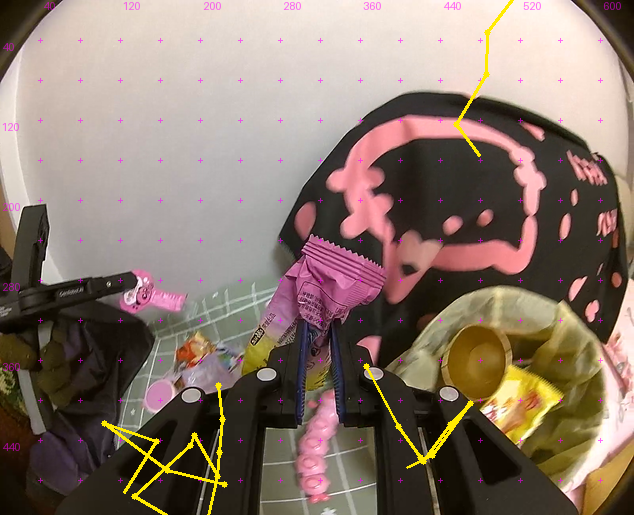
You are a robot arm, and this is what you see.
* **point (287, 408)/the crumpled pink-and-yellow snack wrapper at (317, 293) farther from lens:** the crumpled pink-and-yellow snack wrapper at (317, 293)
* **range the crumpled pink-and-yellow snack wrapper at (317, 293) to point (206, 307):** 32 centimetres
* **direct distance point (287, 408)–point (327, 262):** 7 centimetres
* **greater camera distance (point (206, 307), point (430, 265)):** point (206, 307)
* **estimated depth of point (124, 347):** 34 centimetres
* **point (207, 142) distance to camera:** 26 centimetres
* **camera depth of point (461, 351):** 20 centimetres
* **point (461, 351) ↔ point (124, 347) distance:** 53 centimetres
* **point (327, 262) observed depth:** 11 centimetres
